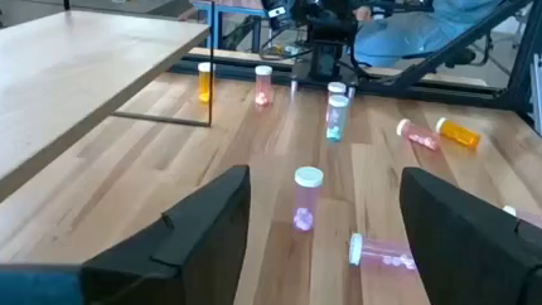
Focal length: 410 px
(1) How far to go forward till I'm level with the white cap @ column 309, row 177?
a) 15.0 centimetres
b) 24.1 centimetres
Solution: b)
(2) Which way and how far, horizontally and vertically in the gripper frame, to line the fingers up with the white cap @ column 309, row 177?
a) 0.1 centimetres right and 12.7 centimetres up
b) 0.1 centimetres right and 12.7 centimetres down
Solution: b)
